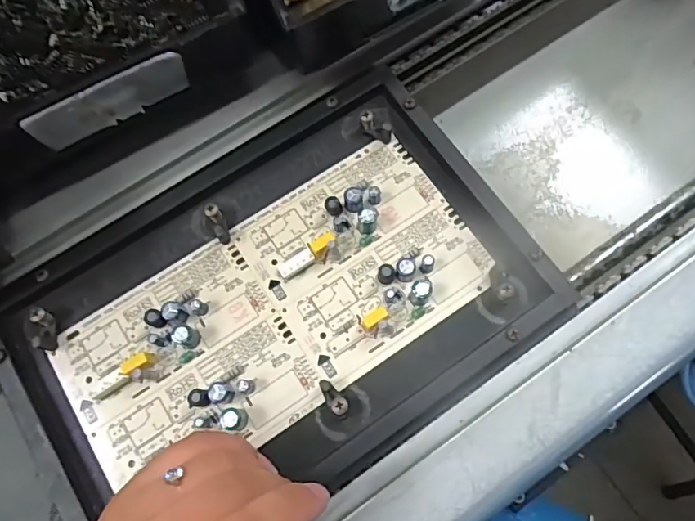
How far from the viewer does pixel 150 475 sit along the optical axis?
18.7 cm

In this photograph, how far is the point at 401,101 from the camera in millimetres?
292

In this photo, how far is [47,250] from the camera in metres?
0.275

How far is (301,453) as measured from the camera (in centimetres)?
24.4

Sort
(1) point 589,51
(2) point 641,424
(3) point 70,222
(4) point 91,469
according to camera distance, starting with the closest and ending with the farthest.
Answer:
1. (4) point 91,469
2. (3) point 70,222
3. (1) point 589,51
4. (2) point 641,424

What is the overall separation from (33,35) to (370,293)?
0.250 metres

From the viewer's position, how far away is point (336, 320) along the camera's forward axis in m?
0.266

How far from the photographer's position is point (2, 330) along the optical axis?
0.862 feet

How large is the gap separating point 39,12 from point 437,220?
26.7cm

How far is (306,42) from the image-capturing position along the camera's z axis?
0.272m

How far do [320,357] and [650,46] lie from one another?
0.396 meters

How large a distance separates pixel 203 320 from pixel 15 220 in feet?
0.380

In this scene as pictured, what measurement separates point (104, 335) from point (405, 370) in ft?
0.510

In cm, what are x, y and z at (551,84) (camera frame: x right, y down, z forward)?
(16.9, -14.5, 42.8)

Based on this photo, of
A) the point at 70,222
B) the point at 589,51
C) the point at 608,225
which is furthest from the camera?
the point at 589,51

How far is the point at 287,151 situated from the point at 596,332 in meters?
0.189

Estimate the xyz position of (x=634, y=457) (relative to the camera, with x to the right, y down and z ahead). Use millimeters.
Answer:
(525, 360, 934)

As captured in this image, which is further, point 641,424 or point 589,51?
point 641,424

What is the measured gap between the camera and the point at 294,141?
29.8 cm

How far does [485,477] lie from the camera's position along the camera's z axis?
23.0 centimetres

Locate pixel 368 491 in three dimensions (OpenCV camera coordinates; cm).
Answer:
(1.0, 10.6, 23.6)

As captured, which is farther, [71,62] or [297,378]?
[71,62]
